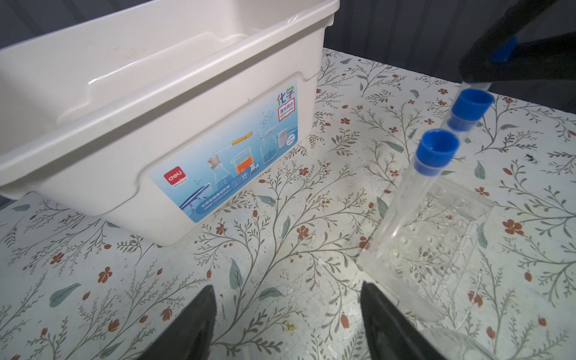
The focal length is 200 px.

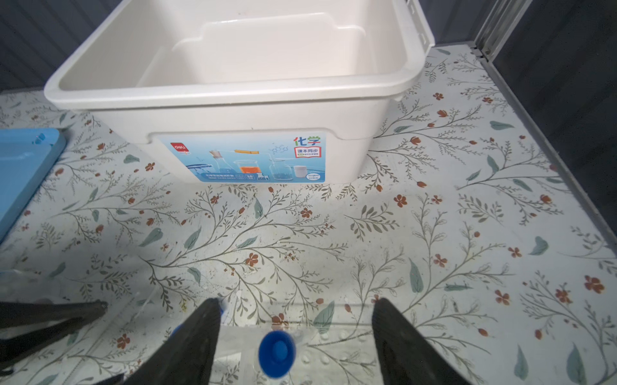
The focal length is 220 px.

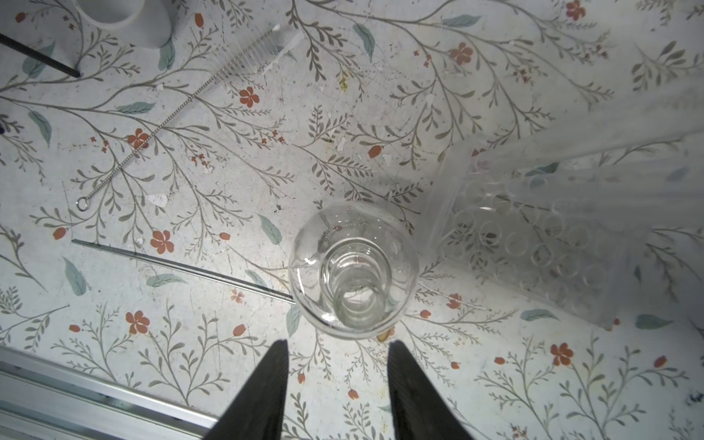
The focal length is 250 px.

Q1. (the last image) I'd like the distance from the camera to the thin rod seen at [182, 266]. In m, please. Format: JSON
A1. {"answer_m": 0.193}

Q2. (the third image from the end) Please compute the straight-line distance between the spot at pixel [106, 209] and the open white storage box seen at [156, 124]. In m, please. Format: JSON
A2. {"answer_m": 0.078}

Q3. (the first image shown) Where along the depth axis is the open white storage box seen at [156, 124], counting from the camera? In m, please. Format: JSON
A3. {"answer_m": 0.151}

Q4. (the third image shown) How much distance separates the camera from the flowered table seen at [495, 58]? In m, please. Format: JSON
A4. {"answer_m": 0.186}

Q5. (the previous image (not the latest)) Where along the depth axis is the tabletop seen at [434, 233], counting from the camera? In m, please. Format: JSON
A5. {"answer_m": 0.265}

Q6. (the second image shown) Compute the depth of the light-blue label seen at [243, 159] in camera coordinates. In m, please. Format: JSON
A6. {"answer_m": 0.260}

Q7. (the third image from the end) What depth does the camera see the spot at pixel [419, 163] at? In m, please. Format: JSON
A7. {"answer_m": 0.103}

